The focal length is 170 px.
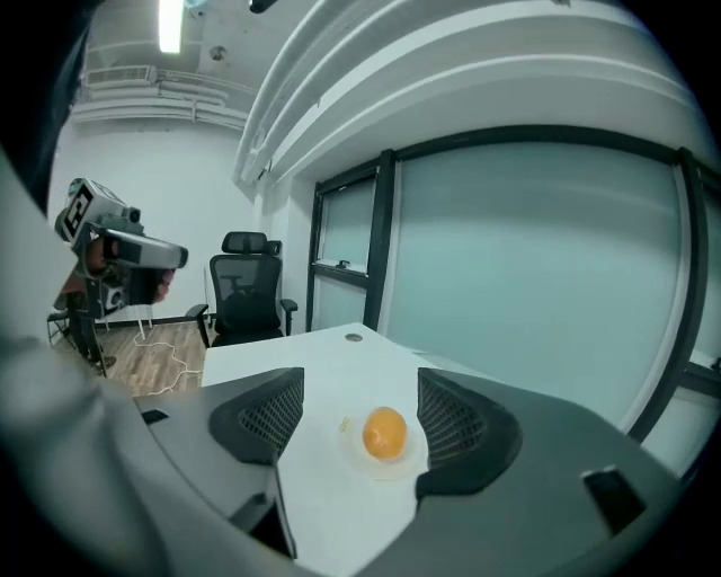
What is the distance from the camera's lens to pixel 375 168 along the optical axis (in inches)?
41.36

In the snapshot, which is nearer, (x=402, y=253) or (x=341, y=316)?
(x=402, y=253)

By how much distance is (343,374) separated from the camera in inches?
16.87

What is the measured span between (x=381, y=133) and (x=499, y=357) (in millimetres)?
1338

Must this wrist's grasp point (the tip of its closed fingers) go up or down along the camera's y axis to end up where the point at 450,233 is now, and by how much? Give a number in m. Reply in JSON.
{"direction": "up", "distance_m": 0.324}

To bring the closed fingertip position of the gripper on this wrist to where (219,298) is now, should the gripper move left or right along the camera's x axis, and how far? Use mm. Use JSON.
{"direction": "left", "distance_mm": 984}

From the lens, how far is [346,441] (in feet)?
0.79

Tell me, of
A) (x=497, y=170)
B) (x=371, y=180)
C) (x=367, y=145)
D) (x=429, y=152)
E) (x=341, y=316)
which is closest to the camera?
(x=497, y=170)

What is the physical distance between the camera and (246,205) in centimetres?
201.2

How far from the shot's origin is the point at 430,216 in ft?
2.92

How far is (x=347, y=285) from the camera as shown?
4.776ft

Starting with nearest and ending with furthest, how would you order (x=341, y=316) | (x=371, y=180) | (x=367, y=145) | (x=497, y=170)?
(x=497, y=170), (x=367, y=145), (x=371, y=180), (x=341, y=316)

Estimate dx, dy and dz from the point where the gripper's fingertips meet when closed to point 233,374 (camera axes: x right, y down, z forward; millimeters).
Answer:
(-316, 176, 239)

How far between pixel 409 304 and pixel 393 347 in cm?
48.3

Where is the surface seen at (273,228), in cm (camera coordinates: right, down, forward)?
(-110.0, -71.8, 195.3)

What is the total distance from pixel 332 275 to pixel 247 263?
71.9 cm

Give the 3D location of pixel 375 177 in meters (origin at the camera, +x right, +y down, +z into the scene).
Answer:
(0.111, -0.781, 1.113)

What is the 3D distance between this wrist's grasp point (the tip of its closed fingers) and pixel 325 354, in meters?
0.45

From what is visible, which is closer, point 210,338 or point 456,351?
point 456,351

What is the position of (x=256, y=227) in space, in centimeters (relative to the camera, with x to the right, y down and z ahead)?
(-128.5, -71.7, 185.4)

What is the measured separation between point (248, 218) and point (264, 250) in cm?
135.5

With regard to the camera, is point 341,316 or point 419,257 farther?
point 341,316

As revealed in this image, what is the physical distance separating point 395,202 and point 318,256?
3.326ft

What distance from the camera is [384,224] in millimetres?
1040

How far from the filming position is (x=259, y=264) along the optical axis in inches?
46.22

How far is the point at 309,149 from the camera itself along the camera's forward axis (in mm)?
1244

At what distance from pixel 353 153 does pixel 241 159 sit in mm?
1259
